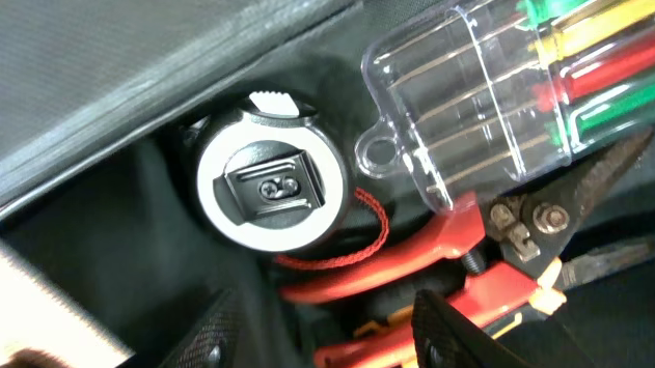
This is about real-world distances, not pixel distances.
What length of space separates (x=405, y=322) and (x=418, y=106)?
93mm

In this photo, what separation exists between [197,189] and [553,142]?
0.131 m

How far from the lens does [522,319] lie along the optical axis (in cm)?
15.6

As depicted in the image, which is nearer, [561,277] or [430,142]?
[430,142]

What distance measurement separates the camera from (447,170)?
0.131 meters

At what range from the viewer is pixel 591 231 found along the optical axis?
0.158 m

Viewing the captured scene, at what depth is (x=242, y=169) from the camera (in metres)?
0.110

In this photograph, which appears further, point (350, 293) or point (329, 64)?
point (350, 293)

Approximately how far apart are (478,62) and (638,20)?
0.051 m

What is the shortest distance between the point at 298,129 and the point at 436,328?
0.067m

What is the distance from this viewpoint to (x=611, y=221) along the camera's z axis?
15.7 cm

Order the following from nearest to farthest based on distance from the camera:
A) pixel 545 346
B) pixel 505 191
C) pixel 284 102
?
pixel 284 102 → pixel 505 191 → pixel 545 346

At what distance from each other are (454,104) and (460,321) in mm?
81

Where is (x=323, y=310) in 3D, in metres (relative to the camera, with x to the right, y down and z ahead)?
(-0.002, 0.062, 0.164)

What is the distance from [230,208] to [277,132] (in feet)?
0.105

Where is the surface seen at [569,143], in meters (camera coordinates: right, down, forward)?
(0.092, -0.016, 0.127)

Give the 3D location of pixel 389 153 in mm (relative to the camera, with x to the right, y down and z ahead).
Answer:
(25, -12, 137)

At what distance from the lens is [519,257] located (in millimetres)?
137

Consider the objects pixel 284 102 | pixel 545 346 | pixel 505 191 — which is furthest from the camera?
pixel 545 346

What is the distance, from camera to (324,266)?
14.9 centimetres

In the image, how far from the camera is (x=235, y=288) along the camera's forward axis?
124mm

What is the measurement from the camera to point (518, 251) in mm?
137

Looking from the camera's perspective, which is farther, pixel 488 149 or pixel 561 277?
pixel 561 277
